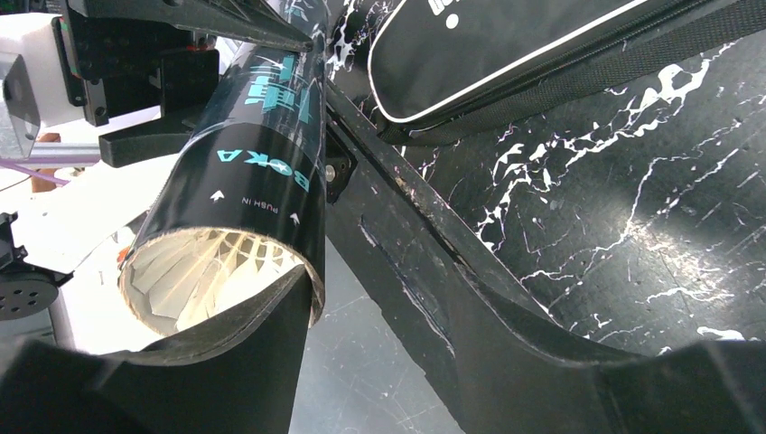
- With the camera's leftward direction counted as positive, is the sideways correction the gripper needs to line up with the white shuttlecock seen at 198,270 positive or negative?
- positive
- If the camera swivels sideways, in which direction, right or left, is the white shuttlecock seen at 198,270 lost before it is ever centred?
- right
